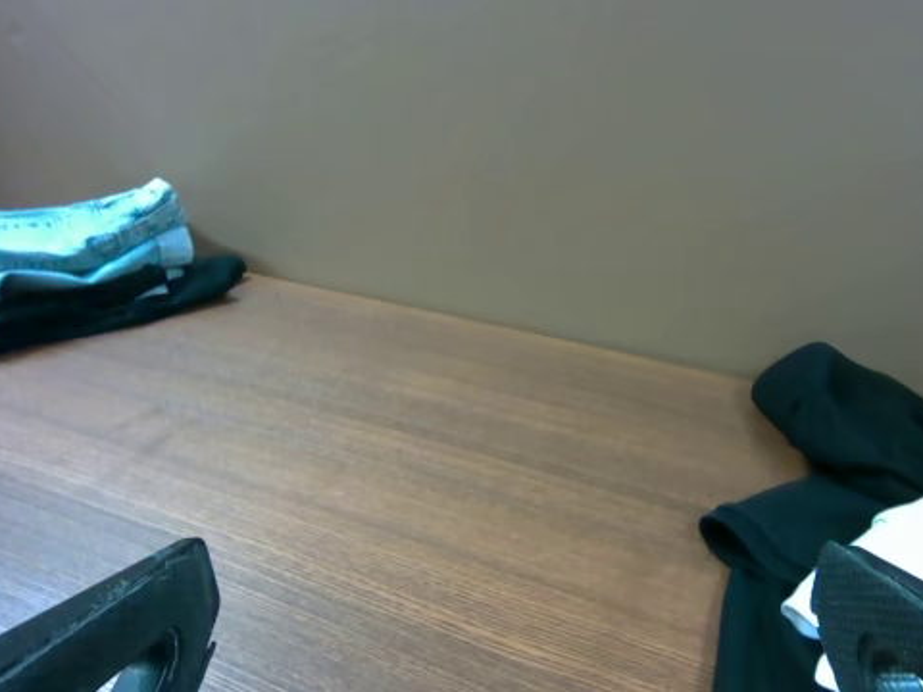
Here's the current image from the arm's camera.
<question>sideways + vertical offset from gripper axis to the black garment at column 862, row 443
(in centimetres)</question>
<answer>Right 23.4cm and down 17.5cm.</answer>
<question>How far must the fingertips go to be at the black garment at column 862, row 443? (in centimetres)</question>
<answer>Roughly 42.0cm.</answer>
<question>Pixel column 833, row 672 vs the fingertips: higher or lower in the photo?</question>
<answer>Lower.</answer>
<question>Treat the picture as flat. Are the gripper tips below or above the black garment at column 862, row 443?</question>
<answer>Below.</answer>
